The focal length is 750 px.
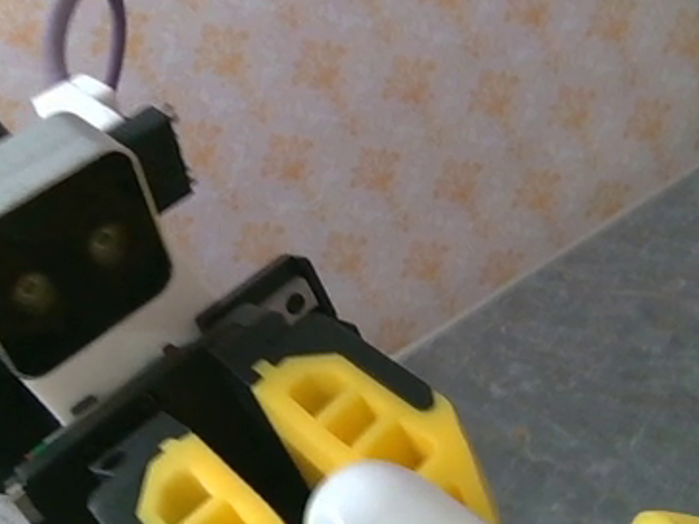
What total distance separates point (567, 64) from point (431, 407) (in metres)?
0.726

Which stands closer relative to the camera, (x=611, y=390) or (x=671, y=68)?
(x=611, y=390)

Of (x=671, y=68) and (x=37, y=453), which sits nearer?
(x=37, y=453)

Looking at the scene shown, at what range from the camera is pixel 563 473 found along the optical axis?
57.6cm

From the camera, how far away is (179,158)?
0.551ft

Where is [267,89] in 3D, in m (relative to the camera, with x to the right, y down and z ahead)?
(-0.080, -0.167, 0.722)

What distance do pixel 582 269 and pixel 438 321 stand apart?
0.183m

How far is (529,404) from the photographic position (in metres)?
0.648

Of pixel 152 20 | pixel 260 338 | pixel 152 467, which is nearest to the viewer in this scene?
pixel 152 467

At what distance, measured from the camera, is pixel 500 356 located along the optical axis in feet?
2.341

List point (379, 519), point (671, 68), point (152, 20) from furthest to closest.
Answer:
1. point (671, 68)
2. point (152, 20)
3. point (379, 519)

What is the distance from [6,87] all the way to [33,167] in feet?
1.926

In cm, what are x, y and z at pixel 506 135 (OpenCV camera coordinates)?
(16.3, -13.4, 81.7)

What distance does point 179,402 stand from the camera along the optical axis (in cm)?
17.5

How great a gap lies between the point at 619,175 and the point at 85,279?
0.813 meters

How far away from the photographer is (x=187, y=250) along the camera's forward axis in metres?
0.757

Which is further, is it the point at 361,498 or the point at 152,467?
the point at 152,467

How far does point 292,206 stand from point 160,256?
2.021 ft

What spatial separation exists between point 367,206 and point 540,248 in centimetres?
21.6

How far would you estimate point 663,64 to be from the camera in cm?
84.0

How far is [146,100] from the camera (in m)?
0.691

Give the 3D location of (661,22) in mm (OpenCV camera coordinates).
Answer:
(322, -250, 820)

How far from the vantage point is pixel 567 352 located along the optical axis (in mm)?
675
